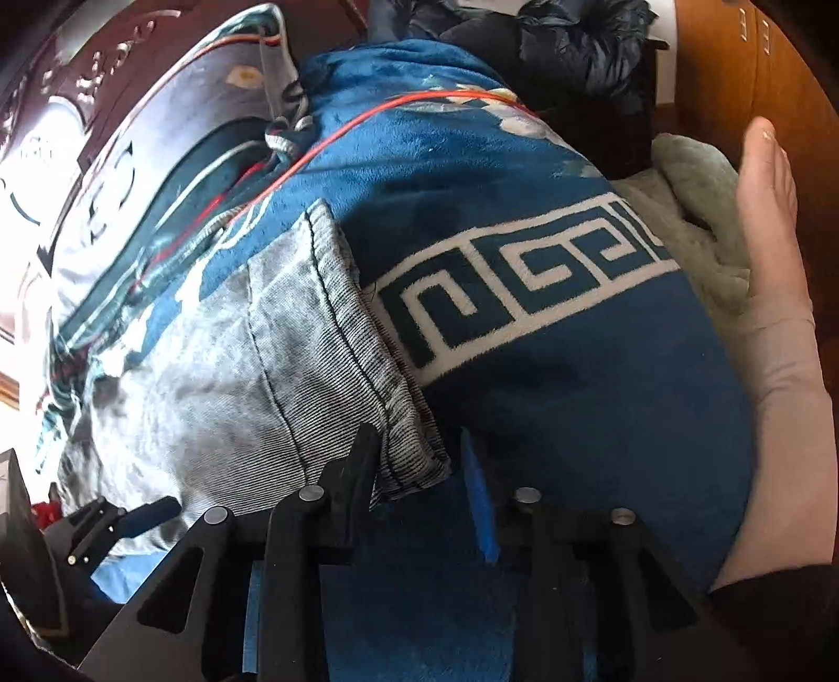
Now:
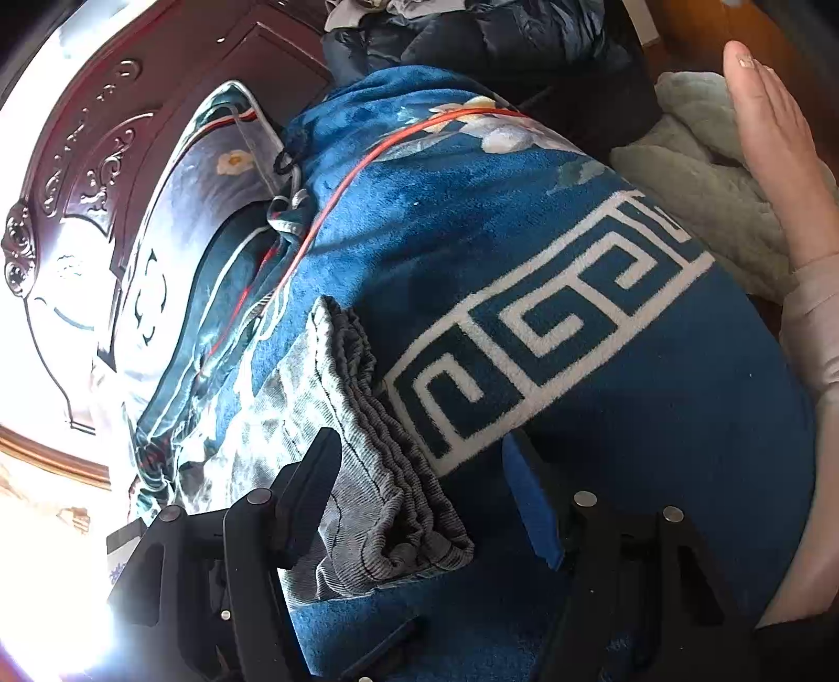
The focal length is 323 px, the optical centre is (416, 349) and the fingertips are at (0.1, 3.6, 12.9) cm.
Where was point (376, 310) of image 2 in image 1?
[369, 227]
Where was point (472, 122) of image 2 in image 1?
[495, 105]
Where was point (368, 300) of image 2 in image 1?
[362, 218]
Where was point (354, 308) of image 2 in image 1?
[343, 224]
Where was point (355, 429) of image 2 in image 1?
[358, 310]
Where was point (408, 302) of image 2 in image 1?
[411, 222]
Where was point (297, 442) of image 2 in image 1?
[259, 336]
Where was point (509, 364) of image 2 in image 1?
[503, 290]
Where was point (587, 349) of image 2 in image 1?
[573, 294]
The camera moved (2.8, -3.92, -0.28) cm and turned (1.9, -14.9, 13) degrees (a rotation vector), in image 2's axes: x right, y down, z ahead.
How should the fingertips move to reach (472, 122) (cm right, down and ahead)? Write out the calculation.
Match in image 1: (495, 105)
Lens distortion: too large to triangulate
Estimated depth ≈ 19.8 cm
Right of the camera ≈ 4.2 cm
Down from the camera ≈ -17.2 cm
From the fingertips = (right, down, depth) - fingertips = (4.2, -17.2, 19.8) - (0.1, 3.6, 12.9) = (4.1, -20.8, 6.9) cm
Would the fingertips close on that exact spot? no
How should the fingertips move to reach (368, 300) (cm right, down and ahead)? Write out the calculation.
Match in image 1: (362, 218)
Lens distortion: too large to triangulate
Estimated depth ≈ 18.8 cm
Right of the camera = (x - centre x) · depth / focal length = (368 - 416) · 18.8 / 323 = -2.8 cm
Down from the camera = (y - centre y) · depth / focal length = (300 - 349) · 18.8 / 323 = -2.9 cm
From the fingertips = (right, down, depth) - fingertips = (-2.8, -2.9, 18.8) - (0.1, 3.6, 12.9) = (-2.9, -6.5, 5.9) cm
Would the fingertips close on that exact spot? no
